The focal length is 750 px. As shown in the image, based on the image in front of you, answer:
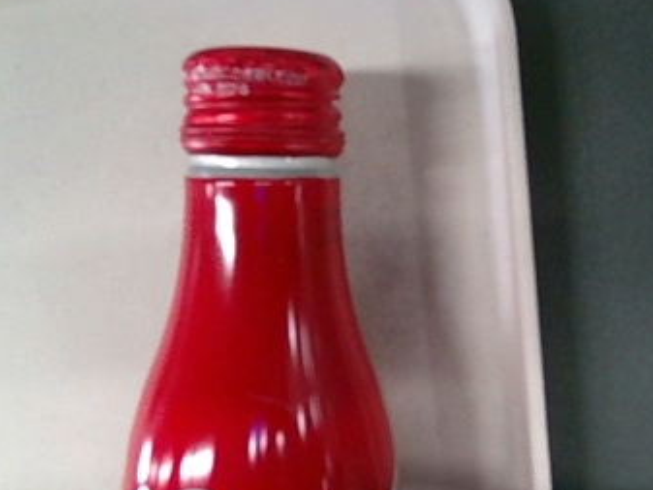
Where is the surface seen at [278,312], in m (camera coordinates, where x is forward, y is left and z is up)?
(0.130, 0.008, -0.012)

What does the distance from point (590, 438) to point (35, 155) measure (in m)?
0.146

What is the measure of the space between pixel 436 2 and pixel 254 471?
0.330 feet

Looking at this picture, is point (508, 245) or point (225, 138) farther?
point (508, 245)

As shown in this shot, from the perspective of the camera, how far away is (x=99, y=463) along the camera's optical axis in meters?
0.189

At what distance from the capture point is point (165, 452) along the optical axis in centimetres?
12.9

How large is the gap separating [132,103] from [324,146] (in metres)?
0.064

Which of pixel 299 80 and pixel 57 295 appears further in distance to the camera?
pixel 57 295

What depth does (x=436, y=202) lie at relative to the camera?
0.160m

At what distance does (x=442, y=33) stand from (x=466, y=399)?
79 mm

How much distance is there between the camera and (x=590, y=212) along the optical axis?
15.3 centimetres

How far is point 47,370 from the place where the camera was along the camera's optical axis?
0.629 ft

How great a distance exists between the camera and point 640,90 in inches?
5.83

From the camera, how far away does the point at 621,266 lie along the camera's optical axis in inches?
5.96

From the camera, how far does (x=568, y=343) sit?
15.6cm

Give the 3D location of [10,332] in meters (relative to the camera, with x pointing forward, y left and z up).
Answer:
(0.194, 0.080, -0.022)

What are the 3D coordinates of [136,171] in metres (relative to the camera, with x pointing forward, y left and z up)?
(0.181, 0.044, 0.017)

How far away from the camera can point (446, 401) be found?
0.163 m

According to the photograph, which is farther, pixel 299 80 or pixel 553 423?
pixel 553 423

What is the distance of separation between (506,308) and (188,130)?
0.244 ft

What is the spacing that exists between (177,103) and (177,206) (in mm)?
24

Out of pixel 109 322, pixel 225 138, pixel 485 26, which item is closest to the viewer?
pixel 225 138

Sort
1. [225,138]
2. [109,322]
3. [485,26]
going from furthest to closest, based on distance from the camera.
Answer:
1. [109,322]
2. [485,26]
3. [225,138]
